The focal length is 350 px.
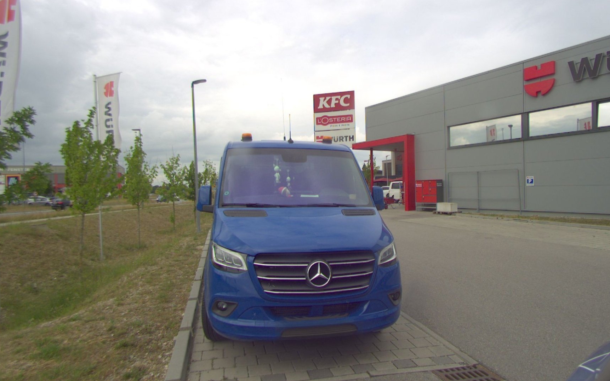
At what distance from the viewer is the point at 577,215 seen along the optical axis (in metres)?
13.1

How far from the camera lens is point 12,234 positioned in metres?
13.6

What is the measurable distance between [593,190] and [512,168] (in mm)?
3164

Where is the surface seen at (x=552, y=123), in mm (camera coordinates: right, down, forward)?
(10374, -2701, 14655)

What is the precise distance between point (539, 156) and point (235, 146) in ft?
50.2

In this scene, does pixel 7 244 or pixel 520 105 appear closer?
pixel 7 244

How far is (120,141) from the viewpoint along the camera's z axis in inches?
597

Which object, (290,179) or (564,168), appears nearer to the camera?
(290,179)

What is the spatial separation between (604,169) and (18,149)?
711 inches

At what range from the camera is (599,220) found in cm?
1124

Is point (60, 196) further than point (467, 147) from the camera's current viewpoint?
No

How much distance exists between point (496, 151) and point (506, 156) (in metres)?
0.53

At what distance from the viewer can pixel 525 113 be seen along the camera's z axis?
15.6 meters

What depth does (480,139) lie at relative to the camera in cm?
1735

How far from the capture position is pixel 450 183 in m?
18.6

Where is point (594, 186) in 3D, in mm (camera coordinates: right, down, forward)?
(11198, -136, 13496)

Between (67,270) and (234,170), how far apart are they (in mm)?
11976

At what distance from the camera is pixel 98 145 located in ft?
41.2

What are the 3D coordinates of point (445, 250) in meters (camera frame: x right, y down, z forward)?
(3.32, 1.35, 8.25)

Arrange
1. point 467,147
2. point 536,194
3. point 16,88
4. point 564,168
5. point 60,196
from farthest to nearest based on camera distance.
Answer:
point 467,147 → point 536,194 → point 564,168 → point 60,196 → point 16,88

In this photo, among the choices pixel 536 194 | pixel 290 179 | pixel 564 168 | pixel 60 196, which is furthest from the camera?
pixel 536 194

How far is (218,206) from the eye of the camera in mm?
3862

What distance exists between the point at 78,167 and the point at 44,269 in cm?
395
